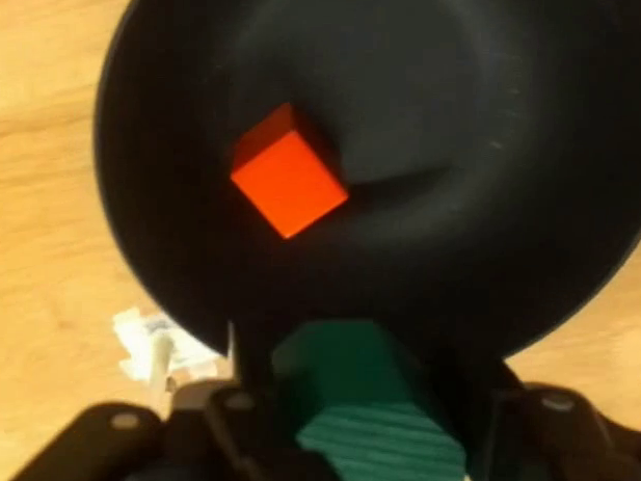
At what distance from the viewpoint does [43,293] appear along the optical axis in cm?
32.3

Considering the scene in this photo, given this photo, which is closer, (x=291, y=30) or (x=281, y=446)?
(x=281, y=446)

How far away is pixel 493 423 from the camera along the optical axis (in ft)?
0.45

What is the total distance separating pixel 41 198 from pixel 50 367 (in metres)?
0.09

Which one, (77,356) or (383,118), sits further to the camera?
(77,356)

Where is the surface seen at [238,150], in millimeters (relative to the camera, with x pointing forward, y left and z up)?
(278, 30, 33)

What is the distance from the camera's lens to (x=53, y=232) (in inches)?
12.15

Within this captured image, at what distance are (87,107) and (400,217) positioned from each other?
5.06 inches

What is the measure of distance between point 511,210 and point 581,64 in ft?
0.18

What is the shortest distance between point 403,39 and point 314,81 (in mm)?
34

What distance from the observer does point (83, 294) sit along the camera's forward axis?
32.4cm

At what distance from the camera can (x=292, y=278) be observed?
0.965 feet

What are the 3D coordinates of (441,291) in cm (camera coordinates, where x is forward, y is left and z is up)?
(29.5, -4.4, -1.9)

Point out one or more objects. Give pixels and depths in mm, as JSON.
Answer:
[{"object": "green block", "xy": [389, 464], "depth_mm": 146}]

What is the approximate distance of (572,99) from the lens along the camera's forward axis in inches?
10.69

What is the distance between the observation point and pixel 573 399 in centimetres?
13.4

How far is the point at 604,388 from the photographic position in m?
0.36
